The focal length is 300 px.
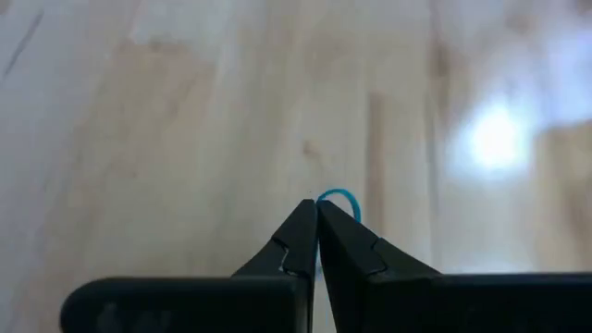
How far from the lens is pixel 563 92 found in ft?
0.827

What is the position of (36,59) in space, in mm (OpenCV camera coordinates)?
(-107, -44, 124)

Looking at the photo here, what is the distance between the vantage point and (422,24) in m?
0.216

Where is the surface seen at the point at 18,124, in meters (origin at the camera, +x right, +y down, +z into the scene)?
(-0.106, -0.016, 0.115)

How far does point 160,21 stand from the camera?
14.8 cm

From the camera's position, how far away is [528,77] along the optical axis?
24.1cm

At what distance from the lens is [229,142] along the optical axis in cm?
14.1

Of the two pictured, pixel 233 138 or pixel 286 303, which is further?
pixel 233 138

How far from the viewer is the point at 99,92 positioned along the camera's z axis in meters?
0.129

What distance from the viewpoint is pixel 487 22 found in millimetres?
245

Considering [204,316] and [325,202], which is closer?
[204,316]

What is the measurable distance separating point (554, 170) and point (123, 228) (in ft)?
0.903

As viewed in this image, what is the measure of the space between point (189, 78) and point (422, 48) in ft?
0.520

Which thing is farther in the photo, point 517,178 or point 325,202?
point 517,178

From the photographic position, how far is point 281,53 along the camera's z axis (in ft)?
0.547

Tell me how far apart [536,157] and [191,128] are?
0.767 ft

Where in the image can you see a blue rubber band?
(338, 200)

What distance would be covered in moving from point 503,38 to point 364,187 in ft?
0.655
